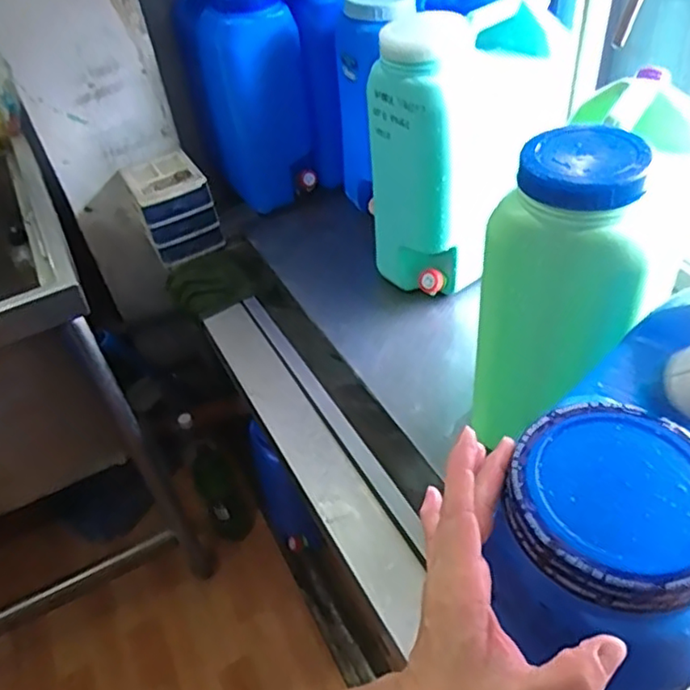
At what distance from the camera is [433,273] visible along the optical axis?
108.8cm

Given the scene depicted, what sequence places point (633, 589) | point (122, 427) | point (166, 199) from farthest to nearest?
point (166, 199) > point (122, 427) > point (633, 589)

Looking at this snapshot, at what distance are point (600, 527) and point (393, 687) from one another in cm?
14.1

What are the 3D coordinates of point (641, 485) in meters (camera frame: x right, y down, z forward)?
(0.168, 0.080, 0.350)

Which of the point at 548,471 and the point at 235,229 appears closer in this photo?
the point at 548,471

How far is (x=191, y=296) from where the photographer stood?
3.915 feet

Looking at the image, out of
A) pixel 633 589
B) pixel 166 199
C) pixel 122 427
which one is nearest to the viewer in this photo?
pixel 633 589

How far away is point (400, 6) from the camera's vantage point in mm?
1061

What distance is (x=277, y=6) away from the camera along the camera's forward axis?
1158 millimetres

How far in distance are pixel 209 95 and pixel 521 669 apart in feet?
3.98

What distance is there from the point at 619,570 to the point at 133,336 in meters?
1.44

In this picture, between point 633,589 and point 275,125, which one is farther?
point 275,125

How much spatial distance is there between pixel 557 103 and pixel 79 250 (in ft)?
3.39

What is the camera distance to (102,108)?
1.24m

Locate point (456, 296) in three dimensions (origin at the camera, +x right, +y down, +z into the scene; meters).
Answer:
(0.200, -0.088, 1.114)

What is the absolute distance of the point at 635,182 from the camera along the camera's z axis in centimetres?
55.5

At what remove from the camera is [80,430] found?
1050 mm

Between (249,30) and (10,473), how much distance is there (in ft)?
2.95

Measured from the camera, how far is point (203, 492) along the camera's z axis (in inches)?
56.40

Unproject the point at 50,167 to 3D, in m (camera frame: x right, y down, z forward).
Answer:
(-0.591, -0.356, 1.242)

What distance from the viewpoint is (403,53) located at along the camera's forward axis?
33.80 inches

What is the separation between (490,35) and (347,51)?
297 millimetres
